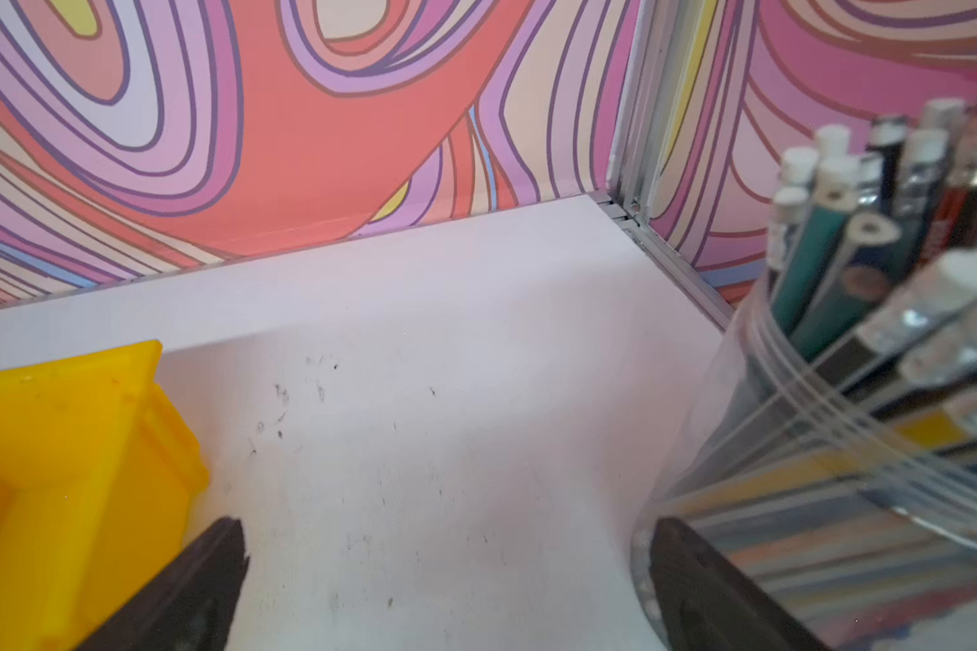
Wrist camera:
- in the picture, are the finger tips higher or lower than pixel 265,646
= higher
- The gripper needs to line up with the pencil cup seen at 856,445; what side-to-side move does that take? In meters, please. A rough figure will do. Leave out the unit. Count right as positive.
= 0.09
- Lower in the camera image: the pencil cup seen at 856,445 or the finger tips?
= the finger tips
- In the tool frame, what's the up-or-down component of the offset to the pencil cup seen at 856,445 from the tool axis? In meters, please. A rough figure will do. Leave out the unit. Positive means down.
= -0.02
